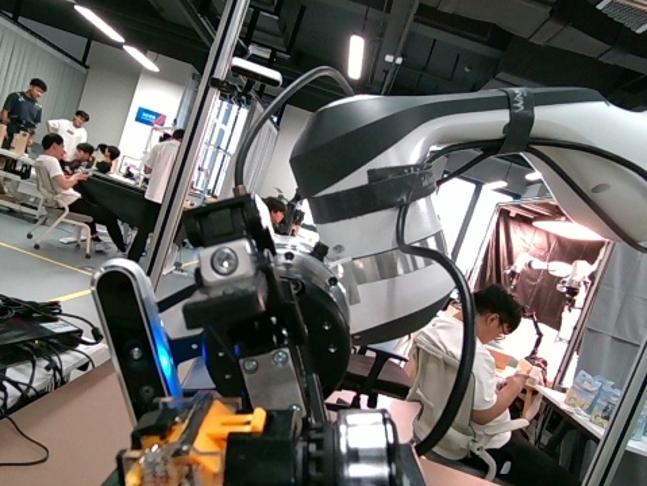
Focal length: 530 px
**Question:** Check the photo: how much farther is the surface at column 612, row 462 than the surface at column 161, row 469? Answer in a sentence.
**Answer:** The range offset of the surface at column 612, row 462 beyond the surface at column 161, row 469 is 115.0 cm.

**Question:** Tell me the distance from the viewpoint to the surface at column 49, row 481. Answer in a sentence.
**Answer:** Relative to the camera, the surface at column 49, row 481 sits at a depth of 72.6 cm.

**Question:** From where the camera sits, does the surface at column 551, row 150 lie nearer than the surface at column 218, row 76?
**Answer:** yes

